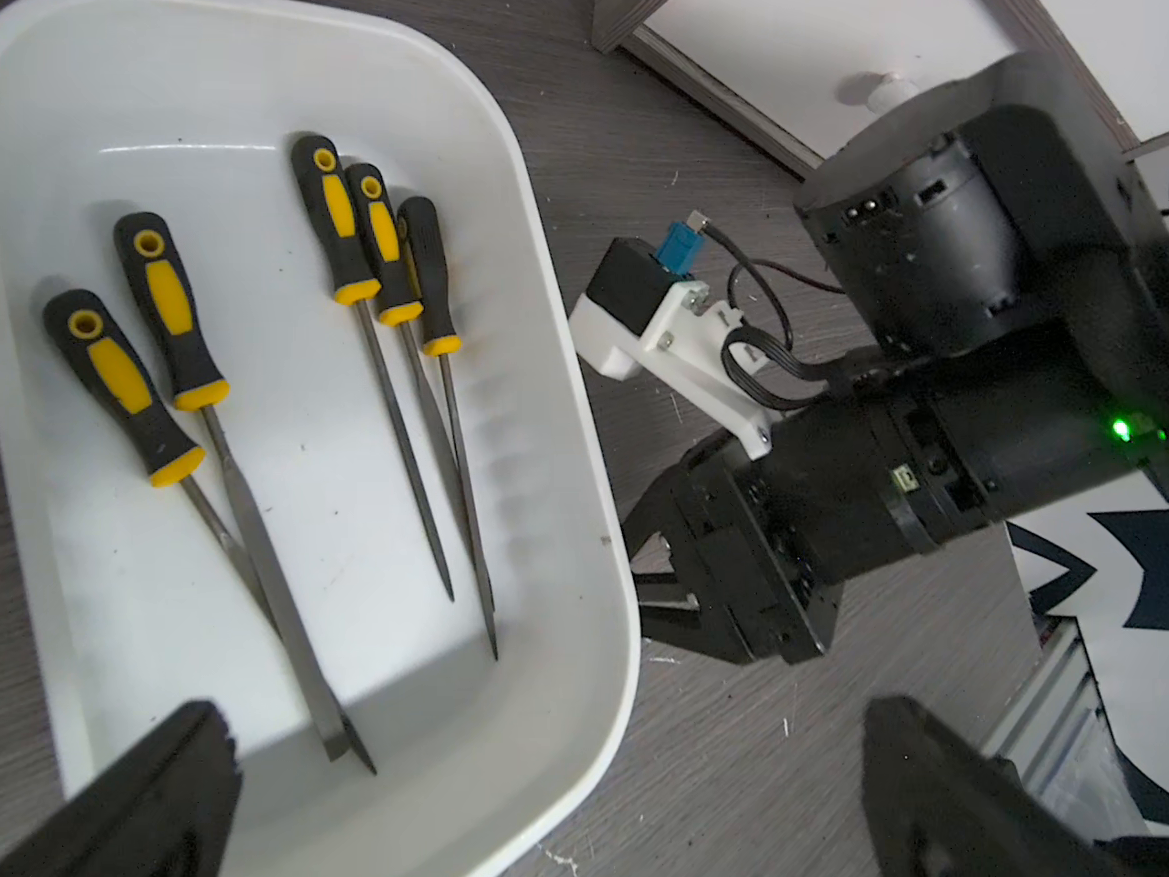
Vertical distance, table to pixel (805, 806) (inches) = 0.0
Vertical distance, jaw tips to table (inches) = 6.3
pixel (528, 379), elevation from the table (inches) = 1.8
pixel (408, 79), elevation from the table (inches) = 2.1
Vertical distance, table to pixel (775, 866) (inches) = 0.0
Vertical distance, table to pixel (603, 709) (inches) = 2.5
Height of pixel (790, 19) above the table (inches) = 3.1
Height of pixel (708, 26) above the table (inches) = 1.9
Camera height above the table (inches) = 9.6
